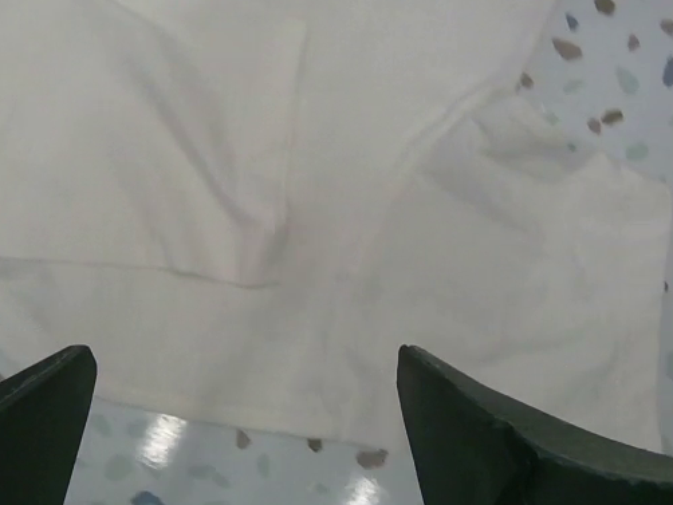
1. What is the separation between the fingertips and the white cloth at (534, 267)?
9.6 inches.
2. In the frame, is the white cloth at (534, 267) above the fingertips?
Yes.
